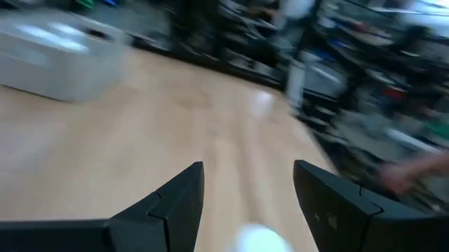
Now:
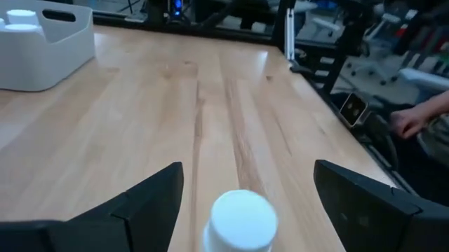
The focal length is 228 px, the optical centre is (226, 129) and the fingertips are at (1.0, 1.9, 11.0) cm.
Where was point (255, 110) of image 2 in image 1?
[260, 149]
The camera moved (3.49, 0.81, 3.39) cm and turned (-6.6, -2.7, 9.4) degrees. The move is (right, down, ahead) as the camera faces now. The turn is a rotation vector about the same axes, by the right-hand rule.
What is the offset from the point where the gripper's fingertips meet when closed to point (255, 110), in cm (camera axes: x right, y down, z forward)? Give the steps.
Match in image 1: (260, 149)
Lens distortion: small
With the camera's turn undone = (260, 149) rotated by (6.6, 2.7, -9.4) degrees = (272, 116)
Shift in x = 272 − 255 = 17 px
Pixels from centre = 272 − 226 = 46 px
Depth = (focal length × move right − pixels from centre × move ahead) ÷ shift = (228 × 3.49 − 46 × 3.39) ÷ 17 = (795.72 − 155.94) ÷ 17 = 639.78 ÷ 17 = 37.6 cm
Right of the camera = (x − centre x) × depth ÷ focal length = (255 − 226) × 37.6 ÷ 228 = 4.8 cm
Down from the camera = (y − centre y) × depth ÷ focal length = (110 − 129) × 37.6 ÷ 228 = -3.1 cm
From the fingertips = (right, down, depth) − fingertips = (4.8, -3.1, 37.6) − (1.0, 1.9, 11.0) = (3.8, -5.0, 26.6) cm
Is that point where the fingertips would close? no
